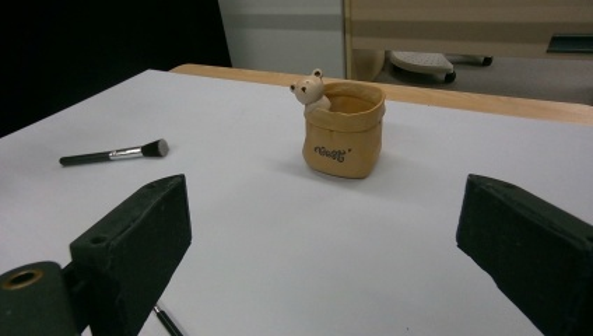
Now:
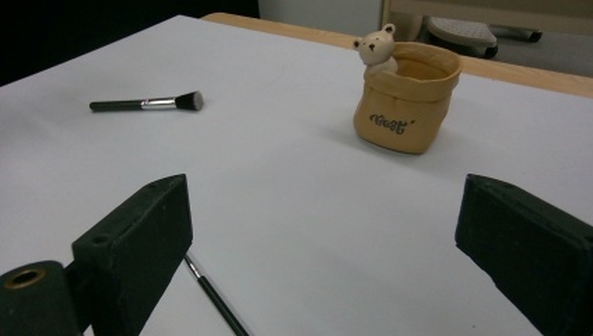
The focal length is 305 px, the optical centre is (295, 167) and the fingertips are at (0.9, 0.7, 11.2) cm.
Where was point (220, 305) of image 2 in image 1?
out of view
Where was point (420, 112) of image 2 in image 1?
[354, 141]
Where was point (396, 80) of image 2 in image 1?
[329, 115]
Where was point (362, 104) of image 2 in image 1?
[307, 138]
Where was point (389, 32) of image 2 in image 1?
[317, 76]
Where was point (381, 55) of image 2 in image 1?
[312, 95]
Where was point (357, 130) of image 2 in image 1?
[307, 162]
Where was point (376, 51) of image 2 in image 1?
[308, 92]
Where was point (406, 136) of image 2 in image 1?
[347, 163]
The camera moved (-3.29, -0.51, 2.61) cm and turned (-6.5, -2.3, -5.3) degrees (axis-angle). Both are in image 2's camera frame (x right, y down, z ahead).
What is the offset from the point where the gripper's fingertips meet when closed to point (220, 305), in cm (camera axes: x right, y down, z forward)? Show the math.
In image 1: out of view, so can't triangulate
Estimated depth: about 19.5 cm
Right of the camera = (x - centre x) * depth / focal length = (220 - 295) * 19.5 / 305 = -4.8 cm
Down from the camera = (y - centre y) * depth / focal length = (305 - 167) * 19.5 / 305 = 8.8 cm
Offset = (right, down, depth) - fingertips = (-4.8, 8.8, 19.5) - (0.9, 0.7, 11.2) = (-5.7, 8.1, 8.3) cm
Would closing now pinch that exact spot? no
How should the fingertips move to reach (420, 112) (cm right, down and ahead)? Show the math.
In image 1: (354, 141)
Lens distortion: small
Without the rotation = (354, 141) rotated by (6.5, 2.3, 5.3) degrees = (372, 112)
Shift in x = 372 - 420 = -48 px
Pixels from centre = 372 - 295 = 77 px
Depth = (focal length * move right - pixels from centre * move ahead) / shift = (305 * (-3.29) - 77 * 2.61) / (-48) = (-1003.45 - 200.97) / (-48) = -1204.42 / (-48) = 25.1 cm
Right of the camera = (x - centre x) * depth / focal length = (420 - 295) * 25.1 / 305 = 10.3 cm
Down from the camera = (y - centre y) * depth / focal length = (112 - 167) * 25.1 / 305 = -4.5 cm
Offset = (right, down, depth) - fingertips = (10.3, -4.5, 25.1) - (0.9, 0.7, 11.2) = (9.4, -5.2, 13.9) cm
Would closing now pinch that exact spot? no
